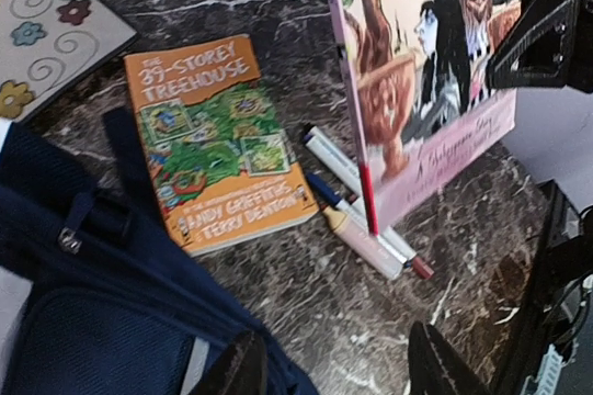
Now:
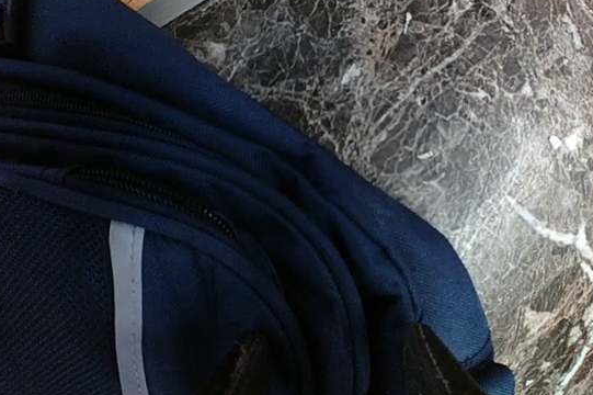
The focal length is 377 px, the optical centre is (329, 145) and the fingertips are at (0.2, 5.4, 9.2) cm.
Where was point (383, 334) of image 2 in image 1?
out of view
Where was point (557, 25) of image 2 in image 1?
[357, 287]
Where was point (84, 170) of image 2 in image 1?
[181, 316]
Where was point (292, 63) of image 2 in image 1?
[240, 293]
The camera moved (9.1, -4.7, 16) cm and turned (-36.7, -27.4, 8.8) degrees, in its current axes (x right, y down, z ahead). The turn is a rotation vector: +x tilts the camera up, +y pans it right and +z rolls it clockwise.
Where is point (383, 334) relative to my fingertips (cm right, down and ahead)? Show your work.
In image 1: out of view, so can't triangulate
Depth by eye ≈ 10.2 cm
Right of the camera ≈ 1.6 cm
Down from the camera ≈ 5.6 cm
From the fingertips = (right, down, depth) - fingertips = (1.6, 5.6, 10.2) - (0.2, 5.4, 9.2) = (1.4, 0.2, 1.0) cm
Between the fingers? maybe
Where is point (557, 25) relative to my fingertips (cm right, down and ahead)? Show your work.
In image 1: (357, 287)
Lens distortion: too large to triangulate
Depth by eye ≈ 13.4 cm
Right of the camera ≈ 9.7 cm
Down from the camera ≈ -5.1 cm
From the fingertips = (right, down, depth) - fingertips = (9.7, -5.1, 13.4) - (0.2, 5.4, 9.2) = (9.5, -10.5, 4.2) cm
Between the fingers? no
